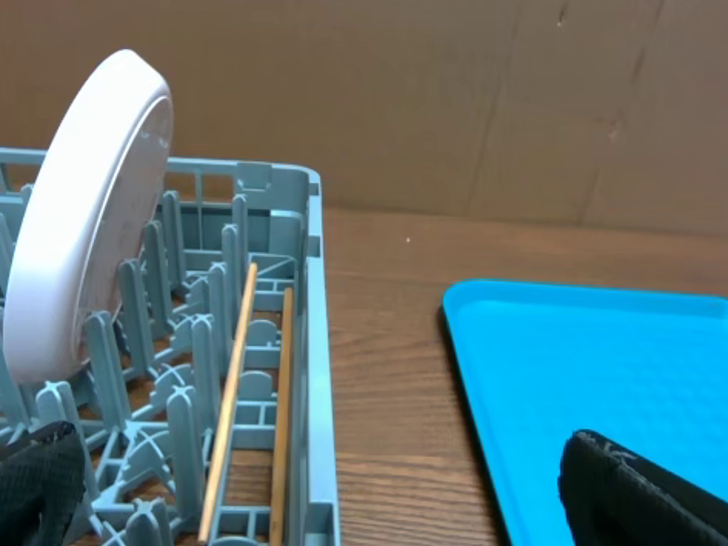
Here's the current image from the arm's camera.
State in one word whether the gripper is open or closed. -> Open
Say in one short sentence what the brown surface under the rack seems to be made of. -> It seems to be made of wood or a wood-look material.
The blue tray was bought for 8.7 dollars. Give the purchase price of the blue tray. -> 8.7 dollars
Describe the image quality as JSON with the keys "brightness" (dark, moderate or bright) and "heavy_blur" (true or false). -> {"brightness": "moderate", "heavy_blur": false}
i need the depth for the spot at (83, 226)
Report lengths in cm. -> 19.0
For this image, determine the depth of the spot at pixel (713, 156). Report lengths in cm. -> 60.9
